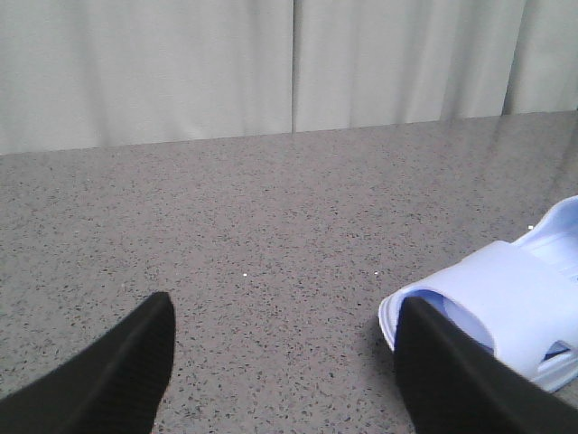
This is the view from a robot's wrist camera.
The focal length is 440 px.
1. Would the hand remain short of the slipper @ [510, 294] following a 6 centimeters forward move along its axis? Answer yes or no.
Yes
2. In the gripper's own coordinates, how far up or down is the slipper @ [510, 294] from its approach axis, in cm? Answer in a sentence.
Shift 7.7 centimeters down.
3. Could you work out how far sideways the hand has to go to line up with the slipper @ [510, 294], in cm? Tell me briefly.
Best guess: 13.6 centimeters to the right.
